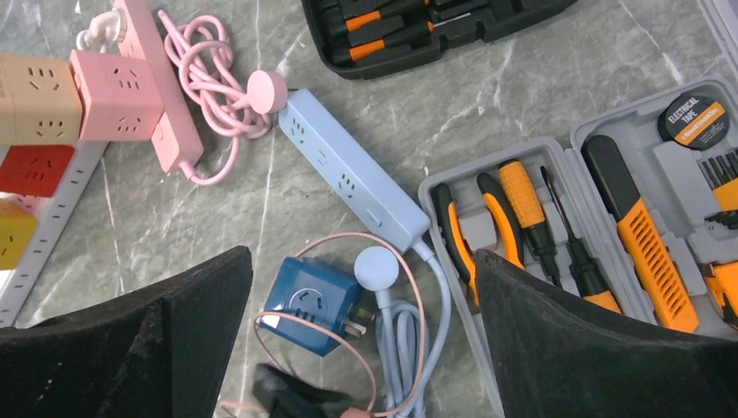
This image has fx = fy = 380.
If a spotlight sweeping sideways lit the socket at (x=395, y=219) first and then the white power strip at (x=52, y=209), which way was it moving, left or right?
left

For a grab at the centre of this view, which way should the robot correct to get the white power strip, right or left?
left

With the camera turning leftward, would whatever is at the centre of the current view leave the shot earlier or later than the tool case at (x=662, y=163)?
later

